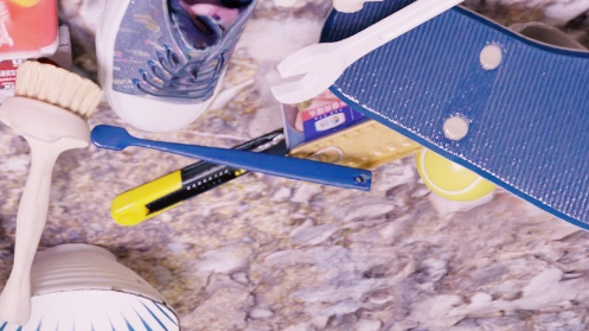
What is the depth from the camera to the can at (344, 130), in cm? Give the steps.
Edges: (284, 121), (421, 146)
Actual size parallel to the image plane ≈ 9.6 cm
Size in the image = √((421 − 284)² + (146 − 121)²) = 139 px
Focal length ≈ 1090 px
Distance = focal length × actual size / size in the image = 1090 × 9.6 / 139 = 75.3 cm
